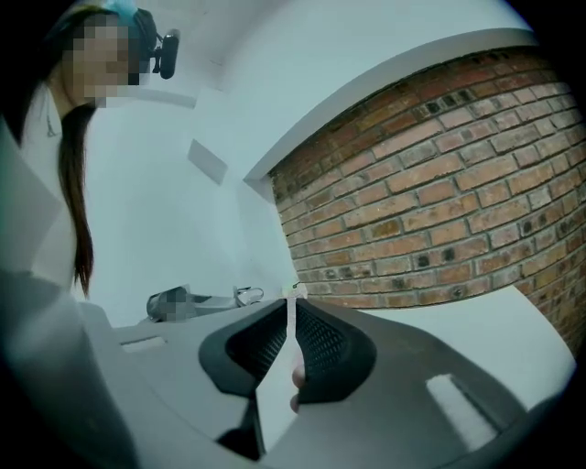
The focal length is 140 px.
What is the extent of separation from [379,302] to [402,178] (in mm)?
414

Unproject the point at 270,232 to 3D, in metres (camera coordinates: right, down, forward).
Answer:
(-0.113, -0.004, 0.651)

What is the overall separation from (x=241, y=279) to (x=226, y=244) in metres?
0.169

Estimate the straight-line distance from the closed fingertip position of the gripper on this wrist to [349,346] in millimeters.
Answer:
67

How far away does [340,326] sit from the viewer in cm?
6.1

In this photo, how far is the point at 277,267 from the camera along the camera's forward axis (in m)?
0.624

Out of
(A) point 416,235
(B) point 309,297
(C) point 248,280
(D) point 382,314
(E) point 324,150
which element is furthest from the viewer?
(B) point 309,297

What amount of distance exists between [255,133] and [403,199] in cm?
60.6

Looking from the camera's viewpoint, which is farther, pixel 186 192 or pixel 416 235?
pixel 186 192

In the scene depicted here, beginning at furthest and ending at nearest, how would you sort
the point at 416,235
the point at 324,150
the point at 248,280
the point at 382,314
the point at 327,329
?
1. the point at 248,280
2. the point at 324,150
3. the point at 382,314
4. the point at 416,235
5. the point at 327,329

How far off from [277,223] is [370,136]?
1.749 ft

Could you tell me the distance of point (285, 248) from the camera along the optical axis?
672mm

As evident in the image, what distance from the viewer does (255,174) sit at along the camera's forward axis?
0.606 metres

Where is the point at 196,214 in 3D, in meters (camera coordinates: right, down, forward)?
(-0.427, -0.080, 0.527)

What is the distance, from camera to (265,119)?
454 mm

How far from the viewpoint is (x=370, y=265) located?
424 millimetres

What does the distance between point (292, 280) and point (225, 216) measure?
439 millimetres

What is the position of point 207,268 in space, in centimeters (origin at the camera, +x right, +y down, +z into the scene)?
(-35.6, 14.6, 50.2)

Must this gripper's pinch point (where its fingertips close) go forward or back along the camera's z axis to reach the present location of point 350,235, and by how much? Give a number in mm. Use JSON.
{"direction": "forward", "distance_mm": 357}

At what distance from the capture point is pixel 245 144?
1.780 ft

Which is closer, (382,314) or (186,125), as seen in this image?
(382,314)

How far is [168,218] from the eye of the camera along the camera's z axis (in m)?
0.450

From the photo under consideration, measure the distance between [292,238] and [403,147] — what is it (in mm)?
560

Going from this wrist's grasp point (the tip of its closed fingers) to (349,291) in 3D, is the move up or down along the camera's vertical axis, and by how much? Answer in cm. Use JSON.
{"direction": "down", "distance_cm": 17.1}

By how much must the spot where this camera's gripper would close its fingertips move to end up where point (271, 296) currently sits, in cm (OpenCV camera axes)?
(-9.3, 22.4, 46.2)

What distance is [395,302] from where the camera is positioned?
14.63 inches

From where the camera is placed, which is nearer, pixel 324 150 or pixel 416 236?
pixel 416 236
